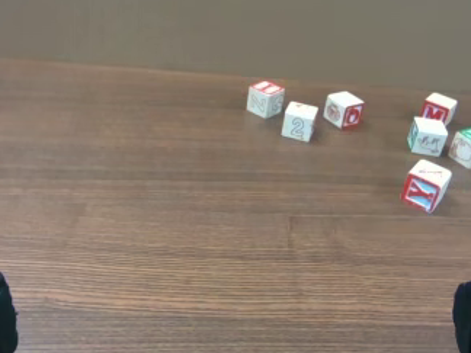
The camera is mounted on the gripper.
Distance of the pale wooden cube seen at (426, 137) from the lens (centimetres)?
48.5 centimetres

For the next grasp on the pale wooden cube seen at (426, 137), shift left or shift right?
Right

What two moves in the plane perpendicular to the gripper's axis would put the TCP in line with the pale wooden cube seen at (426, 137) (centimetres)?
Right by 18.9 centimetres / down by 14.8 centimetres

